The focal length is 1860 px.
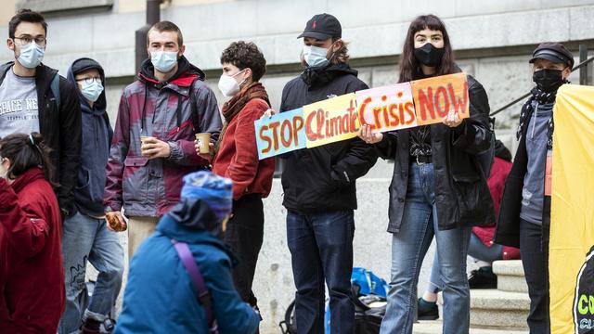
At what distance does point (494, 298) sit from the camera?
528 inches

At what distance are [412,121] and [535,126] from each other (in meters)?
0.89

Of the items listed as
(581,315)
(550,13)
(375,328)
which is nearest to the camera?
(581,315)

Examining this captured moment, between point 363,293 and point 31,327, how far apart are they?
3599 millimetres

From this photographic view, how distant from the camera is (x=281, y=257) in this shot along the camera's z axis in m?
16.8

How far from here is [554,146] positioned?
419 inches

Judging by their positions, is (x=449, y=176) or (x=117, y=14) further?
(x=117, y=14)

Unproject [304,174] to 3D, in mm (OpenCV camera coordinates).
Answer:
(48, 48, 11426)

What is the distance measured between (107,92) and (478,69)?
5.49 m

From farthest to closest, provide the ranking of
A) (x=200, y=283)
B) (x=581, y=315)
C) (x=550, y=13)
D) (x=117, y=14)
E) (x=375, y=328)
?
(x=117, y=14) → (x=550, y=13) → (x=375, y=328) → (x=581, y=315) → (x=200, y=283)

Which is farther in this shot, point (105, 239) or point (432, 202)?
point (105, 239)

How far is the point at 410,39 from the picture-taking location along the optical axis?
1098cm

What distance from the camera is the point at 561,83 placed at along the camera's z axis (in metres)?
11.1

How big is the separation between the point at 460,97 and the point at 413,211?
86cm

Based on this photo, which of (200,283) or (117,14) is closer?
(200,283)

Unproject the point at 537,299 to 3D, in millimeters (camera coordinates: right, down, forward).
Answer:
(1414, 776, 10934)

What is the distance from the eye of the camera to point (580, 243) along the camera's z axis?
33.9 feet

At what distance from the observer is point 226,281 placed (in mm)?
7955

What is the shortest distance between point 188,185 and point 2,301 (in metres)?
3.19

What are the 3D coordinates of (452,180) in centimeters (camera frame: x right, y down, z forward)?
(88, 8, 1060)

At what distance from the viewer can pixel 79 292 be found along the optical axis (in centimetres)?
1289

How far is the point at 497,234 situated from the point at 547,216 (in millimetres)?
566

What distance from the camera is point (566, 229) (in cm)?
1045
